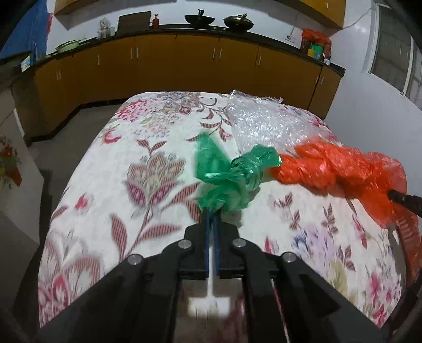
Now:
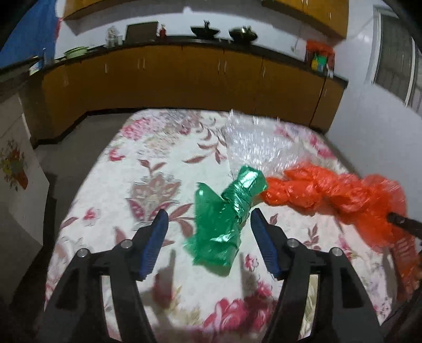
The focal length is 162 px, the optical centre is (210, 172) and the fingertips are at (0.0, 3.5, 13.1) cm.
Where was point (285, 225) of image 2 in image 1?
[301, 205]
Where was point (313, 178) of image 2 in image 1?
[326, 156]
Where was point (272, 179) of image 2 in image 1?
[283, 155]
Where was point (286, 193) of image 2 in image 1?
[298, 171]
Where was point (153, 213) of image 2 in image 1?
[155, 196]
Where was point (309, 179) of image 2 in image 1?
[322, 157]
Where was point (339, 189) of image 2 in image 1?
[353, 169]
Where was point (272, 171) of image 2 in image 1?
[283, 147]
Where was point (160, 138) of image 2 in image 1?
[159, 118]
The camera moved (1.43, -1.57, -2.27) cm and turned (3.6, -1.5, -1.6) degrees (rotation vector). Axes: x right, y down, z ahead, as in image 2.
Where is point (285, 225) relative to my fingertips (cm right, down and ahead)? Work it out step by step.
Same point in image 1: (301, 205)
Lens distortion: too large to triangulate
Depth ≈ 18.6 cm
Right of the camera ≈ 9.7 cm
Down from the camera ≈ 6.9 cm
Offset = (right, down, depth) - fingertips = (9.7, 6.9, 18.6) - (0.0, 3.5, 13.1) = (9.7, 3.4, 5.5) cm
Would closing now pinch that exact spot? no
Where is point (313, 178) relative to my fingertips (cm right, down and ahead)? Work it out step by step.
Same point in image 1: (326, 156)
Lens distortion: too large to triangulate
Depth ≈ 20.8 cm
Right of the camera ≈ 15.5 cm
Down from the camera ≈ 1.0 cm
Offset = (right, down, depth) - fingertips = (15.5, 1.0, 20.8) - (0.0, 3.5, 13.1) = (15.5, -2.5, 7.7) cm
Would closing now pinch that exact spot? no
